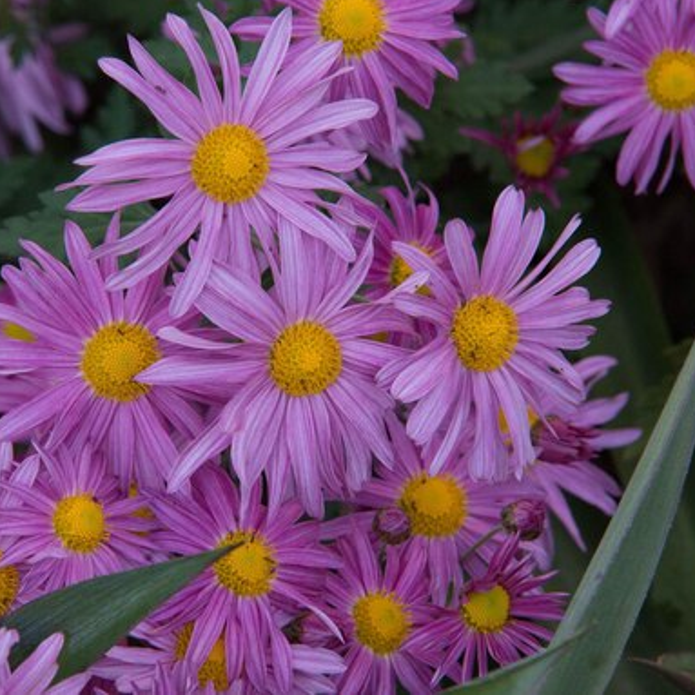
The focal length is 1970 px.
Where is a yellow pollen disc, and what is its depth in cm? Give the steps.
Pixel: (231, 164)
Endpoints: (213, 198), (247, 127)
Apparent size = √((247 - 213)² + (198 - 127)²) = 79 px
Physical size ≈ 1.5 cm
Depth = focal length · physical size / apparent size = 1970 · 1.5 / 79 = 37.4 cm
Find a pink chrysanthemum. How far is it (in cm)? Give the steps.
Pixel: (224, 156)
Endpoints: (97, 254), (336, 51)
Apparent size = √((336 - 97)² + (254 - 51)²) = 314 px
Physical size ≈ 5.8 cm
Depth = focal length · physical size / apparent size = 1970 · 5.8 / 314 = 36.4 cm
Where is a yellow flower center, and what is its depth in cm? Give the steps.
Pixel: (118, 360)
Endpoints: (100, 396), (137, 323)
Apparent size = √((137 - 100)² + (396 - 323)²) = 82 px
Physical size ≈ 1.5 cm
Depth = focal length · physical size / apparent size = 1970 · 1.5 / 82 = 36.0 cm
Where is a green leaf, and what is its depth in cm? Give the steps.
Pixel: (100, 610)
Endpoints: (11, 652), (229, 548)
Apparent size = √((229 - 11)² + (652 - 548)²) = 242 px
Physical size ≈ 4.2 cm
Depth = focal length · physical size / apparent size = 1970 · 4.2 / 242 = 34.2 cm
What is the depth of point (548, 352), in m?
0.363
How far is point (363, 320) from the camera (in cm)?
36.0
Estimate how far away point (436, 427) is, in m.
0.356
